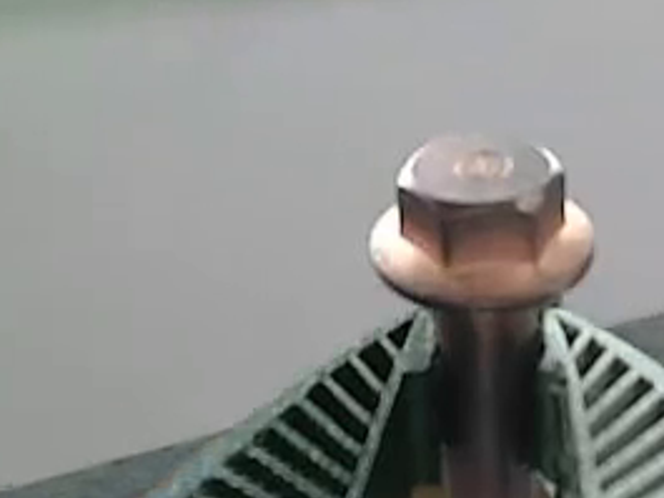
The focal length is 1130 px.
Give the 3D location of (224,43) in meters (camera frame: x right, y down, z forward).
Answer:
(-0.046, -0.087, 0.488)

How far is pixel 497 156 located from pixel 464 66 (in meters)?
0.43

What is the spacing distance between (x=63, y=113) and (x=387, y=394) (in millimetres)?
384

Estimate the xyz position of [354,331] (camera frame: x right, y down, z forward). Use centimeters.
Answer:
(1.1, 4.0, 55.5)

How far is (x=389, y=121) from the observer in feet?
1.72

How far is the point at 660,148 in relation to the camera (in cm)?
58.0

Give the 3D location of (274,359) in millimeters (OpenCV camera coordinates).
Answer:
(-26, 51, 545)

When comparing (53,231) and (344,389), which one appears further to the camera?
(53,231)

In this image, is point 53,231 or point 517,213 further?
point 53,231

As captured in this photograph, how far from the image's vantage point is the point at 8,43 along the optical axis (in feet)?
1.51

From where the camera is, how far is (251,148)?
50.7 cm

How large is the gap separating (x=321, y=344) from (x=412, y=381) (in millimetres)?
435

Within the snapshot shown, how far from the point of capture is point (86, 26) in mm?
467

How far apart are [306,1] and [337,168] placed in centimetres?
7.9

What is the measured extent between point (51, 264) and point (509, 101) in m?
0.22

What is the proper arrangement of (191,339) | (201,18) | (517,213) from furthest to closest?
(191,339)
(201,18)
(517,213)

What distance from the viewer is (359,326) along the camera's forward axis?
0.56m

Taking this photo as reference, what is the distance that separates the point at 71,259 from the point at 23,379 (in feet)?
0.18

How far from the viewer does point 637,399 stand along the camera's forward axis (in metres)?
0.10

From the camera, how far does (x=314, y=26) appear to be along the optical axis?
1.631 ft

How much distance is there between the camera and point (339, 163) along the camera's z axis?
52.3cm

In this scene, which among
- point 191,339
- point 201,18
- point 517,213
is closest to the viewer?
point 517,213
